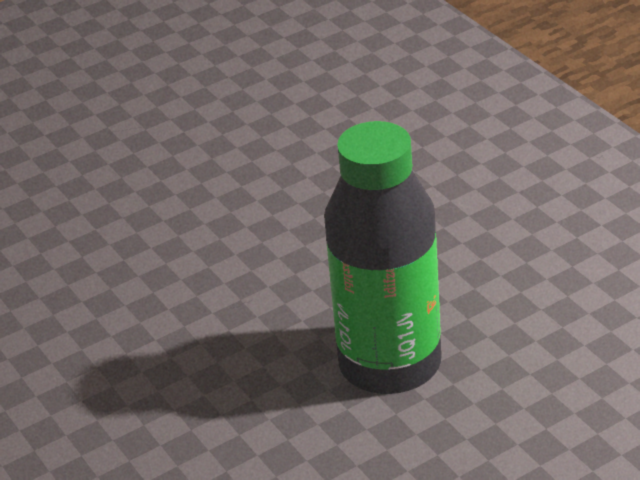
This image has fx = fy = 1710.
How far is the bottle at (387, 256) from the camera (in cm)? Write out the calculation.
True size ≈ 4.6 cm
Endpoints: (328, 260), (436, 254)
Apparent size = sqrt((436 - 328)^2 + (260 - 254)^2) = 108 px
Depth = focal length * true size / apparent size = 1710 * 4.6 / 108 = 72.8 cm
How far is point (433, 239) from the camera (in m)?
0.722
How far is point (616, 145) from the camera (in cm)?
88.6
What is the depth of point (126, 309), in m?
0.815
